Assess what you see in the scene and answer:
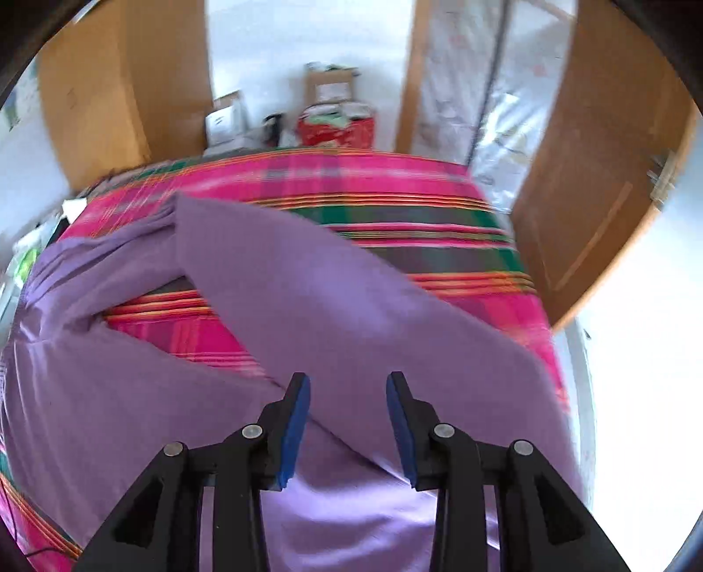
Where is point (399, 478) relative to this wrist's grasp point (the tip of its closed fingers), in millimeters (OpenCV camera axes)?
(30, 67, 10)

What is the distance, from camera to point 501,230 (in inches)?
12.14

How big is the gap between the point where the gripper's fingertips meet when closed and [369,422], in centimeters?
4.6

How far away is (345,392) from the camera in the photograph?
0.170 meters

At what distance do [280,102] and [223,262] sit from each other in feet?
4.034

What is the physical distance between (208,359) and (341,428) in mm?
116

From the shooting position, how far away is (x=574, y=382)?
2.827 feet

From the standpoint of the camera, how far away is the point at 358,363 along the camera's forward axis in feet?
0.595

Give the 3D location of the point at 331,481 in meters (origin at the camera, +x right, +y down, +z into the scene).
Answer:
(-0.010, 0.103, 0.138)

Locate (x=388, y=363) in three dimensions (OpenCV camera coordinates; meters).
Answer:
(0.027, 0.037, 0.180)

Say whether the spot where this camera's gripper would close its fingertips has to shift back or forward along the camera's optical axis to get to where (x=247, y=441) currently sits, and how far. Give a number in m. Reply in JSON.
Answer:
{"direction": "back", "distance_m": 0.058}

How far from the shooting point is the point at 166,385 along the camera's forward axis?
16.3 centimetres

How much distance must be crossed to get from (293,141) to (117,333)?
3.857ft

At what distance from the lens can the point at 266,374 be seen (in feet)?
0.608

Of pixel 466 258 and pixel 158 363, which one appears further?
pixel 466 258

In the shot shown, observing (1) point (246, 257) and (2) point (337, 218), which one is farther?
(2) point (337, 218)

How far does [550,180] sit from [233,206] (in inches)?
56.81

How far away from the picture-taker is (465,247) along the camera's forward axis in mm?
279

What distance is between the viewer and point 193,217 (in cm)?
24.9

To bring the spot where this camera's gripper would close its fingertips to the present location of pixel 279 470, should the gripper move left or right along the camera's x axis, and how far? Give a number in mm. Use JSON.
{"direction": "left", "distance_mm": 20}

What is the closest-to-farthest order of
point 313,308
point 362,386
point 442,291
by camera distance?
point 362,386 → point 313,308 → point 442,291

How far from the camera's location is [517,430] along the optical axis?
0.483ft

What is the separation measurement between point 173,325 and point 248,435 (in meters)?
0.180

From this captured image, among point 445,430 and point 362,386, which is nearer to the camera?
point 445,430

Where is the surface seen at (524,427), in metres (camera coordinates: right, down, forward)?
(0.123, 0.083, 0.147)

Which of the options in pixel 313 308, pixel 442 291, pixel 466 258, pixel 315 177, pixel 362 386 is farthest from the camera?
pixel 315 177

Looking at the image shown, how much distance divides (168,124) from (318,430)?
1263 mm
